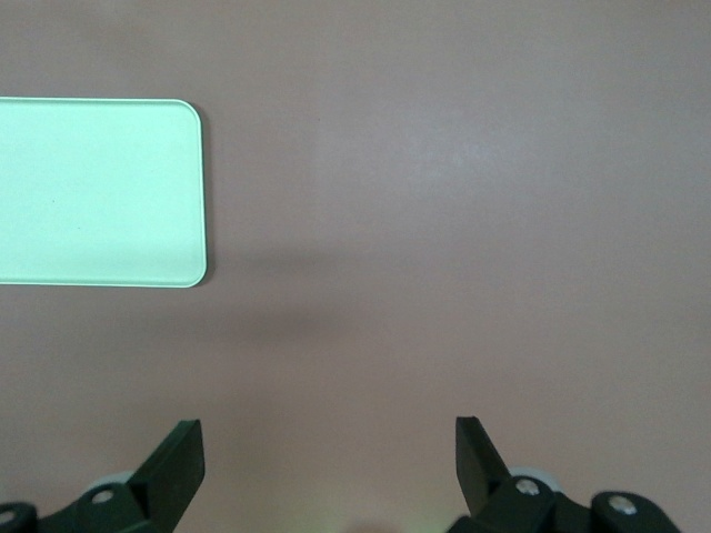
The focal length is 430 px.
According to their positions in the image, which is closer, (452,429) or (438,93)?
(438,93)

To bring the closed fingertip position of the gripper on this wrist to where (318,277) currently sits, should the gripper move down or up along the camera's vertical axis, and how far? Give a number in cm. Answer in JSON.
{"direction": "up", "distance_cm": 4.7}

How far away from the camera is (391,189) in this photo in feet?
2.00

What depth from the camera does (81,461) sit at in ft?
2.27

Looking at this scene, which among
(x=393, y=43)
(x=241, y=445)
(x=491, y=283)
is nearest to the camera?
(x=393, y=43)

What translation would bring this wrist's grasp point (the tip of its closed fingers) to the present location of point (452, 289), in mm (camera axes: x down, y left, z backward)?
(-29, -149, -467)

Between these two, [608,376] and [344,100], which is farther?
[608,376]

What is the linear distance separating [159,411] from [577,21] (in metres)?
0.83

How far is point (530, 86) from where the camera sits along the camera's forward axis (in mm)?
582

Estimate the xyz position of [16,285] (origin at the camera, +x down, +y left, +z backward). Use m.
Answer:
(0.027, 0.519, -0.646)

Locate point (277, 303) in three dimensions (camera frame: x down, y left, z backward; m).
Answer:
(0.053, 0.121, -0.641)

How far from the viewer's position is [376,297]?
0.64 m

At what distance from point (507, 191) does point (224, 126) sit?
408mm

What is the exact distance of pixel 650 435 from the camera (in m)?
0.66

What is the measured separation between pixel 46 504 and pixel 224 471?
12.14 inches

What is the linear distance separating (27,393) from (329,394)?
480 millimetres

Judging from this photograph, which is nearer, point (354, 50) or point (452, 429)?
point (354, 50)

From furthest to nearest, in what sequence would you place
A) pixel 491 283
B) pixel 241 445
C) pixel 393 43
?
pixel 241 445 → pixel 491 283 → pixel 393 43

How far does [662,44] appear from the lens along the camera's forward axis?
570 mm

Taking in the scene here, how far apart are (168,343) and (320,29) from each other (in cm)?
50.6

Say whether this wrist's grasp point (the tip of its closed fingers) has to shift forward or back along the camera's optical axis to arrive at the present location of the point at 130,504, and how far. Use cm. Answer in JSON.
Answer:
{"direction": "back", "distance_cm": 6.3}

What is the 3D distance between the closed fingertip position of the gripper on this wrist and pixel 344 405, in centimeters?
52.4

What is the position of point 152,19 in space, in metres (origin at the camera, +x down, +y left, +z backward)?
(-0.340, 0.280, -0.581)

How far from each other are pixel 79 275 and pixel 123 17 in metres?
0.37

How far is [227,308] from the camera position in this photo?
64.4cm

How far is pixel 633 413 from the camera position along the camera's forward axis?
65.4 cm

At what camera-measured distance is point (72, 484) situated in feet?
2.29
